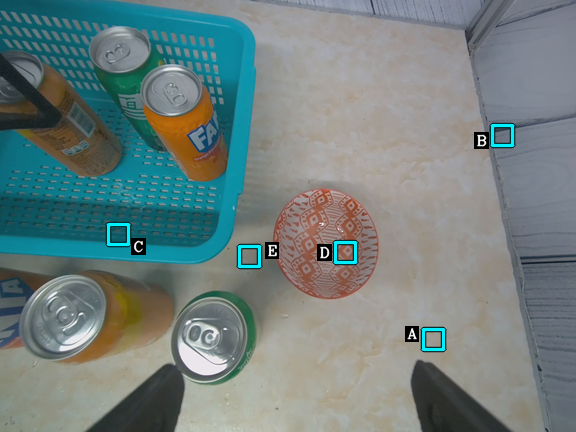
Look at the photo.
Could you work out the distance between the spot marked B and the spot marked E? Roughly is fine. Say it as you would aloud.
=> Four hundred thirty-seven millimetres
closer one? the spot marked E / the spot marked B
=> The spot marked E
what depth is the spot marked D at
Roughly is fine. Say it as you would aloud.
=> Two hundred ninety-six millimetres
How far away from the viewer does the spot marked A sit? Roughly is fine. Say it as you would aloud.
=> Two hundred eighty-three millimetres
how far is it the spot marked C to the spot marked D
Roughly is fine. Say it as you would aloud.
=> Two hundred seventy-nine millimetres
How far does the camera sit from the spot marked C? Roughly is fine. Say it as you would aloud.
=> Three hundred five millimetres
